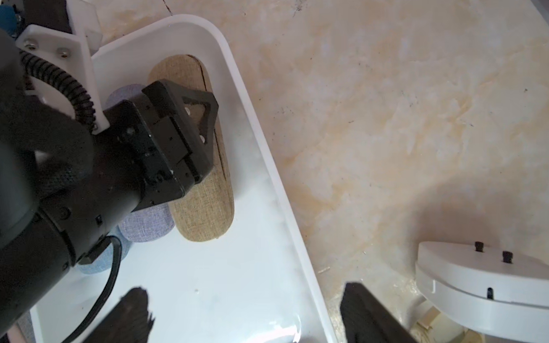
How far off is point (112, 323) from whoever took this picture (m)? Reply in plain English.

Point (112, 323) sits 0.074 m from the camera.

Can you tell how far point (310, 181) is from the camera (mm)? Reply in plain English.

From the viewpoint of this photo, point (310, 181) is 316 mm away.

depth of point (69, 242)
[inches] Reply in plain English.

Relative to the camera, point (69, 242) sits at a depth of 5.2 in.

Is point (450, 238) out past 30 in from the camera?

No.

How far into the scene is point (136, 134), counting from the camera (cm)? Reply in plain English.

Point (136, 134) is at a depth of 16.5 cm.

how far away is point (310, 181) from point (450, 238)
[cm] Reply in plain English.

In the real scene, point (450, 238) and point (310, 181) are separated by 14.4 cm, point to point.

